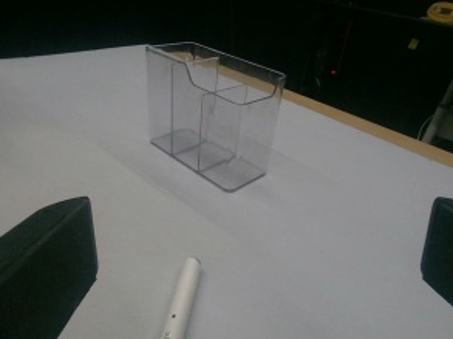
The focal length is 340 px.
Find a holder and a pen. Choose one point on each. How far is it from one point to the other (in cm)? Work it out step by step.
Holder: pixel (214, 115), depth ≈ 28.4 cm
Pen: pixel (175, 319), depth ≈ 18.5 cm
Gap in the image plane ≈ 13.4 cm
Depth gap = 28.4 - 18.5 = 9.9 cm
Straight-line distance = sqrt(gap in the image plane^2 + depth gap^2) = sqrt(13.4^2 + 9.9^2) = 16.7 cm
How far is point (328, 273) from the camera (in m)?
0.243
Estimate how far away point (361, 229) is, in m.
0.289
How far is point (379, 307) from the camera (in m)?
0.222
